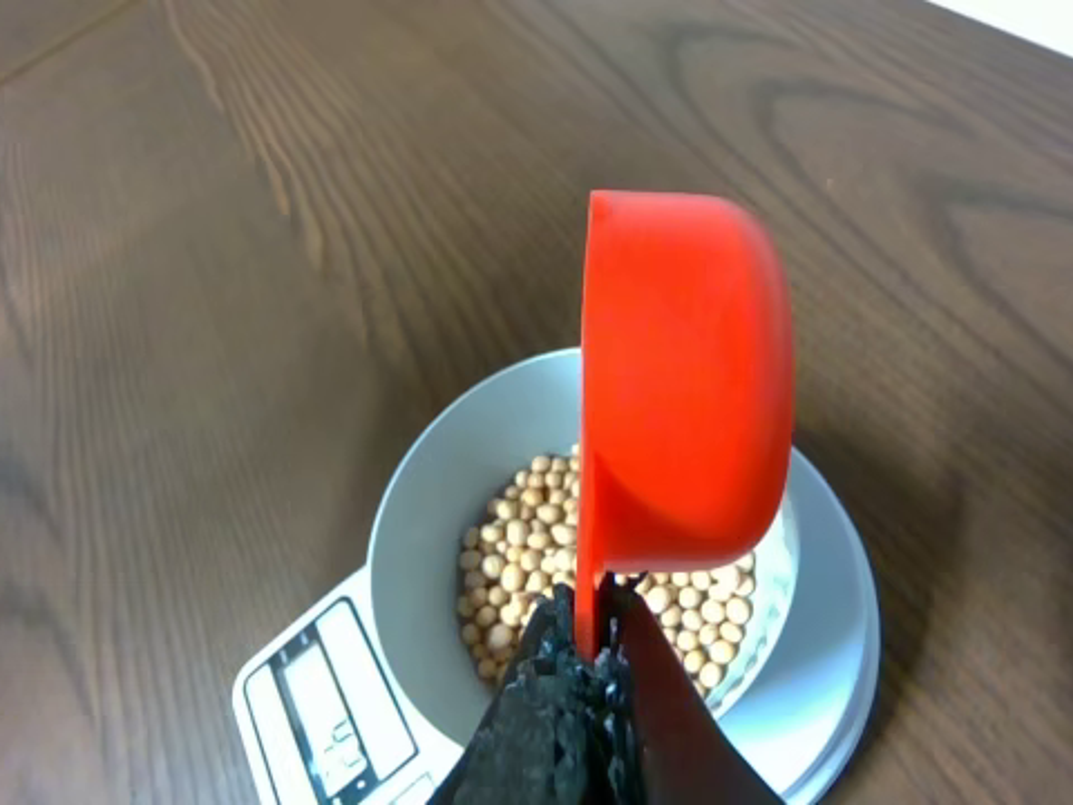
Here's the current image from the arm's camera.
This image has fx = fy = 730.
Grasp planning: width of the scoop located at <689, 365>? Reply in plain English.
I'd estimate 2.7 centimeters.
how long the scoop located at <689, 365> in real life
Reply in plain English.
About 5.3 centimeters.
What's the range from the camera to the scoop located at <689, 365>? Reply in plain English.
It's about 9.0 centimeters away.
